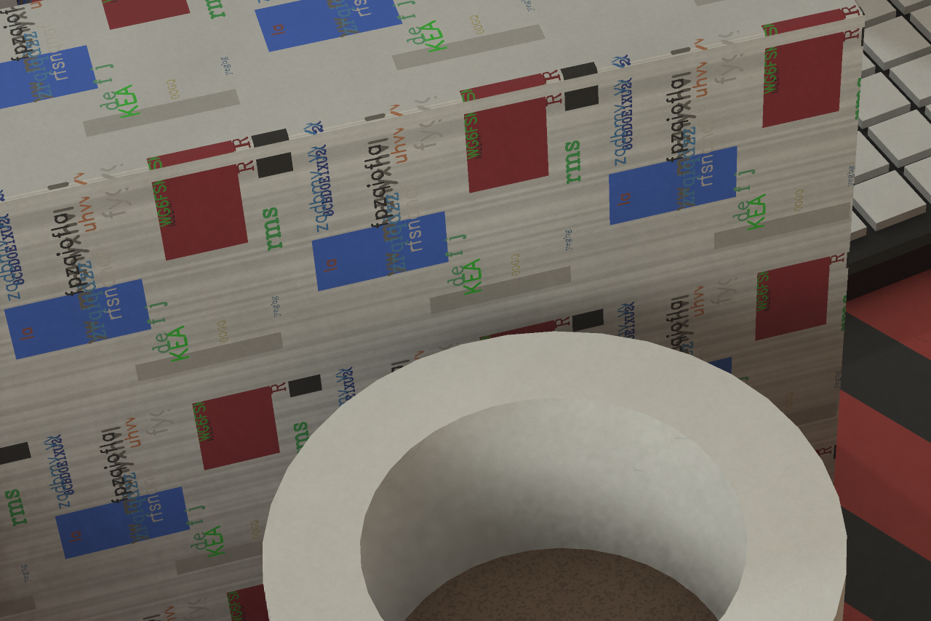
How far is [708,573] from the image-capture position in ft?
1.843

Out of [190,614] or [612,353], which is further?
[190,614]

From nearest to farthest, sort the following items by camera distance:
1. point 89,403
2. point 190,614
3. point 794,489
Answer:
point 794,489 < point 89,403 < point 190,614

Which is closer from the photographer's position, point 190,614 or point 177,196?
point 177,196

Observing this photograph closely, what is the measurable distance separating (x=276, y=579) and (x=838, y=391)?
170 mm

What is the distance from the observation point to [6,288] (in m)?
0.538

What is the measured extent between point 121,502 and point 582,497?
0.103 meters

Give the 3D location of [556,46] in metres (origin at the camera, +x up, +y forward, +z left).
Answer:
(0.054, 0.547, -0.019)

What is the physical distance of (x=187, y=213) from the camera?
53.8 cm

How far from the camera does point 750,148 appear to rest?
1.861 ft

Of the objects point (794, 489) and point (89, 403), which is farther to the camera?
point (89, 403)

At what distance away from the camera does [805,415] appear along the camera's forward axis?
24.89 inches

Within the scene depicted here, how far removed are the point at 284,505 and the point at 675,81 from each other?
11.8 cm

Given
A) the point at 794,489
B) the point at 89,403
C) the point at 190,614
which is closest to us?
the point at 794,489

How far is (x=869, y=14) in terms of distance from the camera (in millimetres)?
789

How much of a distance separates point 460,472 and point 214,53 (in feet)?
0.332

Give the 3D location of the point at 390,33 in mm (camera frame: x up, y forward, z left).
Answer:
(58, 553, 15)

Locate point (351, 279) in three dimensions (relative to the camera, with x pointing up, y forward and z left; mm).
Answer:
(7, 562, 24)

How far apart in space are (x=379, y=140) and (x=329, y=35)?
0.029 m

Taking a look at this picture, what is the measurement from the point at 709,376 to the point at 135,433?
0.125 m

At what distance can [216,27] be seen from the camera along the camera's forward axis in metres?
0.557

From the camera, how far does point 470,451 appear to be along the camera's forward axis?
0.555 meters

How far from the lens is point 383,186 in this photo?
547 mm
